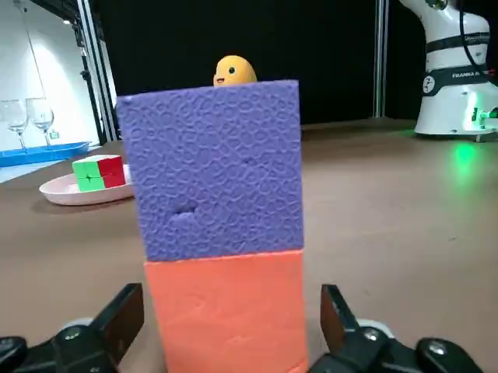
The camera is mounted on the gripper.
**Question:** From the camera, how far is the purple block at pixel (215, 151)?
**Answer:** approximately 0.101 m

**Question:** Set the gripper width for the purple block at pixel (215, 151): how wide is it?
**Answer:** approximately 0.058 m

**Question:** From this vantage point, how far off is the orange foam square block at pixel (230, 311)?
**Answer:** approximately 0.116 m

